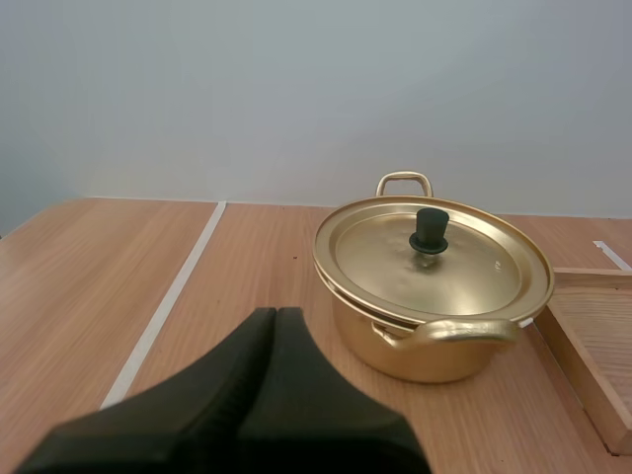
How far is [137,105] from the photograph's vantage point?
44.3 centimetres

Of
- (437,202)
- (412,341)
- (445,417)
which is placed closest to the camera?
(412,341)

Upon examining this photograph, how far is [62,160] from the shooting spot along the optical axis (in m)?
0.49

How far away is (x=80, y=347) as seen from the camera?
0.956 feet

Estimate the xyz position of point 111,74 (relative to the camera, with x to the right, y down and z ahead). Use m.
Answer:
(-0.237, -0.181, 0.426)

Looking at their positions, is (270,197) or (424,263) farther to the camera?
(270,197)

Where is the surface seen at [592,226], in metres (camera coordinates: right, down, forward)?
(0.336, -0.012, 0.473)

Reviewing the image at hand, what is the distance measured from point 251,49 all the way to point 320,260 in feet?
0.86

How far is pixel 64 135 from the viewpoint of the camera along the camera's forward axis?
0.47 metres

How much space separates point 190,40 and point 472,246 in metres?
0.35

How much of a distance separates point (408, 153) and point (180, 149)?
0.28m

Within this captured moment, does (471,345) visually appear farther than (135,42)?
No

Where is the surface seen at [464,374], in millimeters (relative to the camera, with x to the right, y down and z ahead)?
(97, 95, 261)

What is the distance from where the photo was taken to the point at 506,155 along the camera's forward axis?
0.45 meters

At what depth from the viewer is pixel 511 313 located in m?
0.23

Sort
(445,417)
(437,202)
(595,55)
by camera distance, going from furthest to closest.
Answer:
(595,55)
(437,202)
(445,417)

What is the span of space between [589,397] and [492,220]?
14.5 cm

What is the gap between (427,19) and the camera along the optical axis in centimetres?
38.2

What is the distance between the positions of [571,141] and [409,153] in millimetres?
185

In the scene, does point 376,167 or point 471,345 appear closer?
point 471,345

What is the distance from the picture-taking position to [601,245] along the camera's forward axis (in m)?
0.43

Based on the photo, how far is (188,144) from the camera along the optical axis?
1.534 ft

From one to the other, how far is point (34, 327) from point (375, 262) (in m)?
0.28
